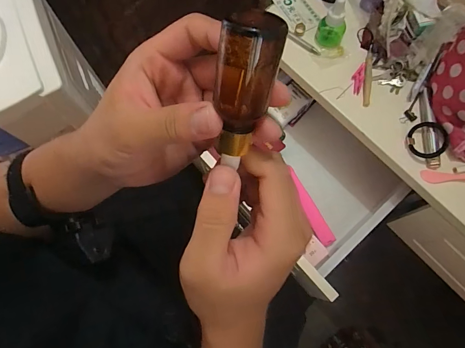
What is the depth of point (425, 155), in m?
0.463
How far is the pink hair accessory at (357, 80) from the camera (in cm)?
50.8
